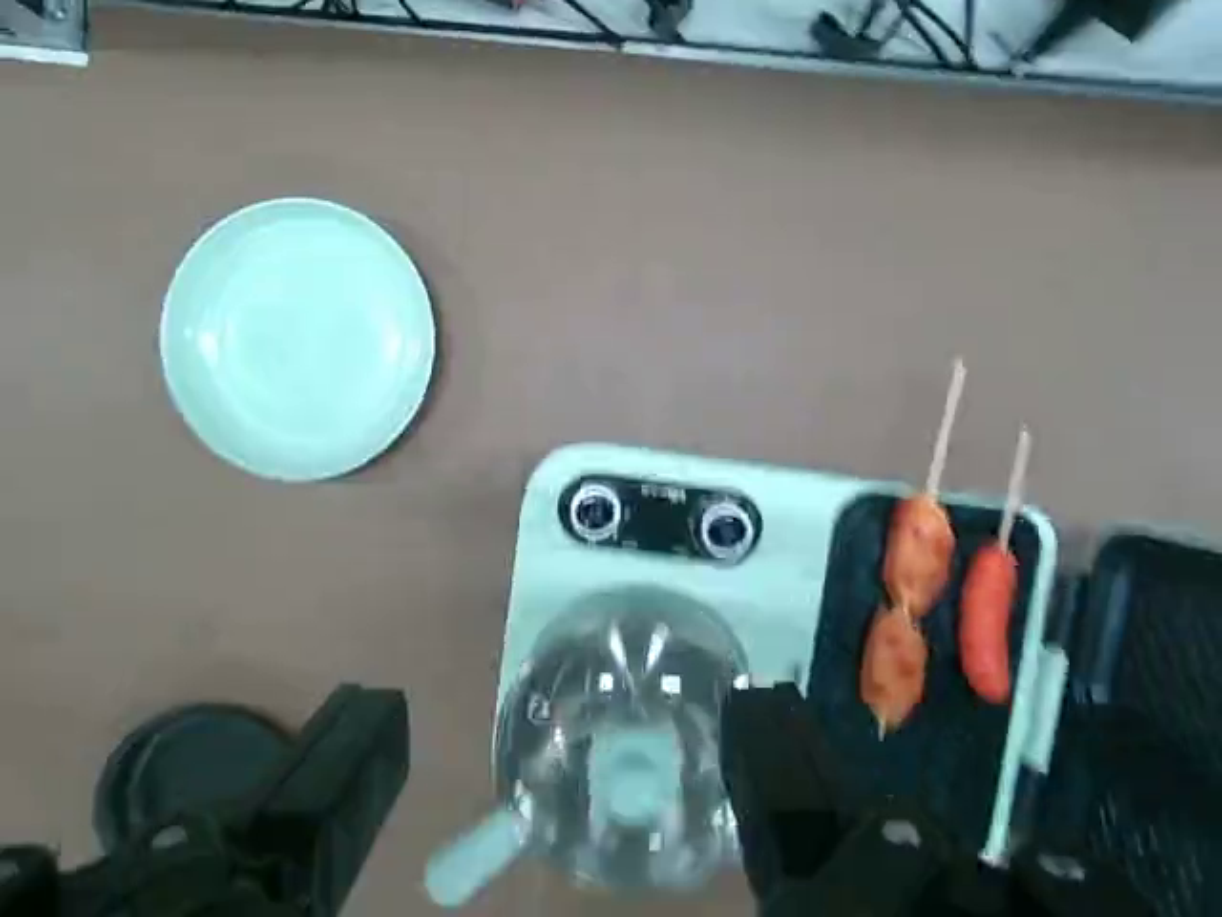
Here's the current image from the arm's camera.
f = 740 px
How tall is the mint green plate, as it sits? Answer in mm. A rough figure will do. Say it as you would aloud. twenty-three millimetres
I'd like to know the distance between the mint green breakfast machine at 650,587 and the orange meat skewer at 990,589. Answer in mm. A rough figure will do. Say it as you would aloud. two hundred eleven millimetres
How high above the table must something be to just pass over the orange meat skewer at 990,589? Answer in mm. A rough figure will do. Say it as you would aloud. eighty-two millimetres
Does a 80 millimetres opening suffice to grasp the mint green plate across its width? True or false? false
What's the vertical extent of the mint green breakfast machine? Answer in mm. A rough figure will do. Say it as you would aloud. one hundred seventy-nine millimetres
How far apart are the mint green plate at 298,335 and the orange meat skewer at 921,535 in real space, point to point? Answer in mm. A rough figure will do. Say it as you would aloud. four hundred forty-nine millimetres
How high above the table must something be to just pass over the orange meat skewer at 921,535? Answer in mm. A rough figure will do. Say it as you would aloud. eighty-five millimetres
